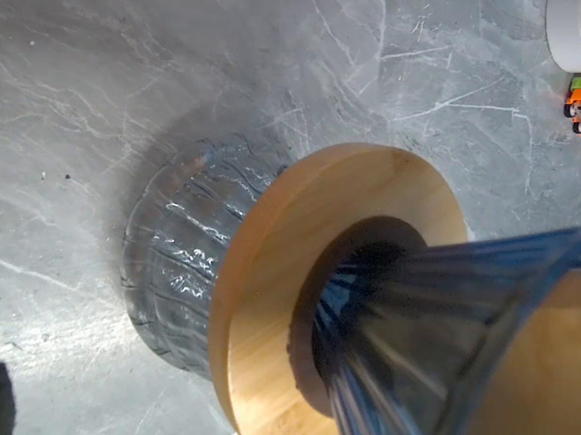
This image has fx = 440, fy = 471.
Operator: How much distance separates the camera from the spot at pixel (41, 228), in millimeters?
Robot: 179 millimeters
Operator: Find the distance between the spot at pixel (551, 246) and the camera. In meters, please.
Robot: 0.094 meters
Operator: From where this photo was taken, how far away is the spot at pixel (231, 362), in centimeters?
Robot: 12.0 centimeters
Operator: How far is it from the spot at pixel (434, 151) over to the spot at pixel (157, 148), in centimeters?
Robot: 20.4 centimeters
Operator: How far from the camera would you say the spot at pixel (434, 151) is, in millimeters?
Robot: 322 millimeters
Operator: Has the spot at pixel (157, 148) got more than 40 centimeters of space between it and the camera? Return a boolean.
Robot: False
